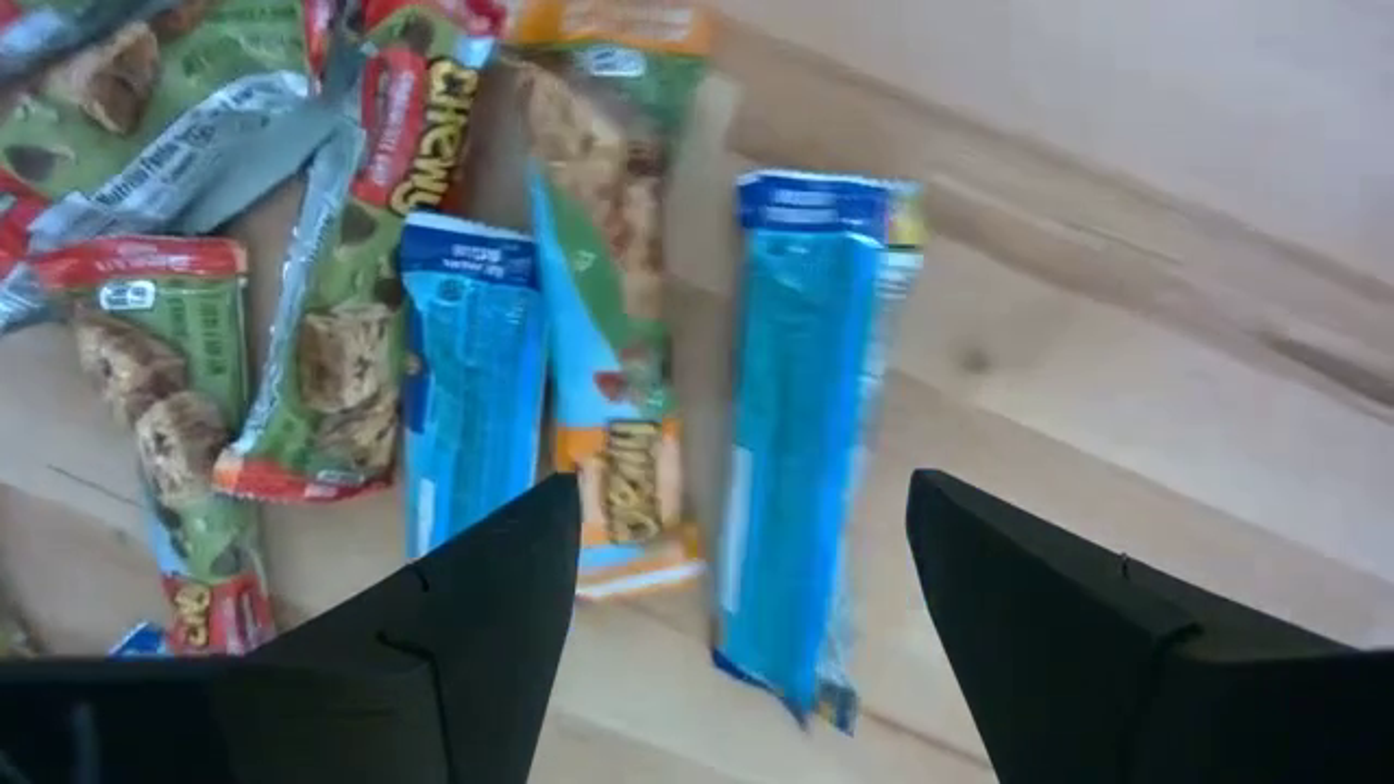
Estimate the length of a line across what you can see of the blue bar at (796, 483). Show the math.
True size ≈ 12.7 cm
Opposite edges: (783, 703), (815, 174)
Size in the image = √((815 - 783)² + (703 - 174)²) = 530 px
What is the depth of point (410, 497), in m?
0.167
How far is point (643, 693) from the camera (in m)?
0.204
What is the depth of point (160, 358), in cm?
16.3
